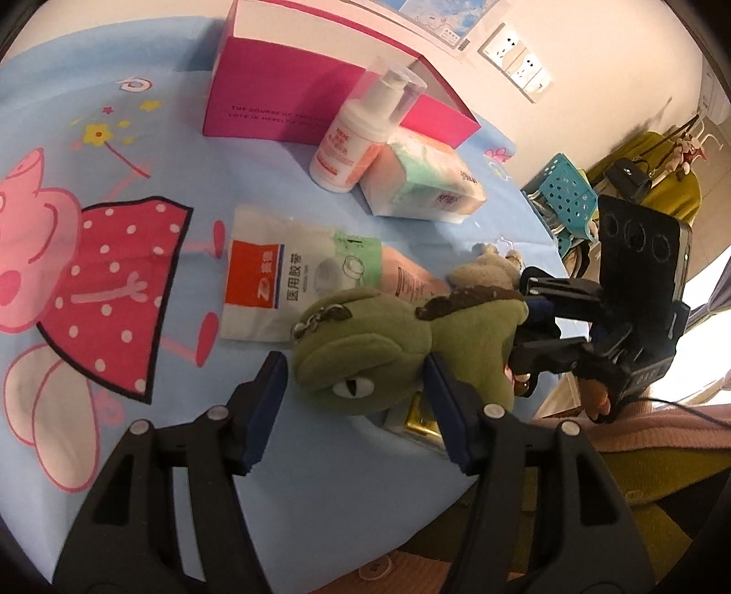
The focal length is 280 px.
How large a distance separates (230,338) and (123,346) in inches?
2.36

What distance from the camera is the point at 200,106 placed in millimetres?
197

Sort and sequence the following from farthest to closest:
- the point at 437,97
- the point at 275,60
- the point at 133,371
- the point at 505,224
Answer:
the point at 505,224, the point at 437,97, the point at 275,60, the point at 133,371

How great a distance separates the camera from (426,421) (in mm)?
147

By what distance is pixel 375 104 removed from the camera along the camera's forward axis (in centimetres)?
16.4

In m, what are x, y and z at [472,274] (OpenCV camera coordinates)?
(0.103, -0.011, 0.230)

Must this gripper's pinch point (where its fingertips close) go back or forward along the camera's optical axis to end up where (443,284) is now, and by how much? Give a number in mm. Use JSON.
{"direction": "forward", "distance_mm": 98}

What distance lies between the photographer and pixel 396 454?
15.0cm

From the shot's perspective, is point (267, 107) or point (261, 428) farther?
point (267, 107)

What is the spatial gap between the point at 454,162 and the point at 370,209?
0.345ft

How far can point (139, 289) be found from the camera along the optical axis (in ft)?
0.388

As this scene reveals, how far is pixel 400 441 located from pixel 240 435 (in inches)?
4.78

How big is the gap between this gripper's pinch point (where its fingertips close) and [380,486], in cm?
8.4

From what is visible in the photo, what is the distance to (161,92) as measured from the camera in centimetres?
18.1

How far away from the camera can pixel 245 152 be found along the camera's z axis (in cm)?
19.9

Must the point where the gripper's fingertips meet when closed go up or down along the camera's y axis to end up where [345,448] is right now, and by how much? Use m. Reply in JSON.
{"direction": "down", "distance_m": 0.055}

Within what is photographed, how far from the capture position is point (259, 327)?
0.477 ft

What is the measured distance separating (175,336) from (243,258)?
0.058 metres

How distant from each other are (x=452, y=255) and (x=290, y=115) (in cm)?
20.1

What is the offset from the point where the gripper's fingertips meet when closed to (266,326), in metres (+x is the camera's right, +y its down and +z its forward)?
(-0.048, -0.014, 0.017)

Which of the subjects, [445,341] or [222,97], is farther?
[222,97]

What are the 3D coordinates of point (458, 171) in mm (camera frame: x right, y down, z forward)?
(101, -113, 243)

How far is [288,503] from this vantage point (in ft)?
0.356

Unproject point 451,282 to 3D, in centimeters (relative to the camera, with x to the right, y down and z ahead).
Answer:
(8.7, -0.4, 24.3)

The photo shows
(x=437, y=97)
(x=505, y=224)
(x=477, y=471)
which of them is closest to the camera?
(x=477, y=471)

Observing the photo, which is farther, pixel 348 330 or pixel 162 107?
pixel 162 107
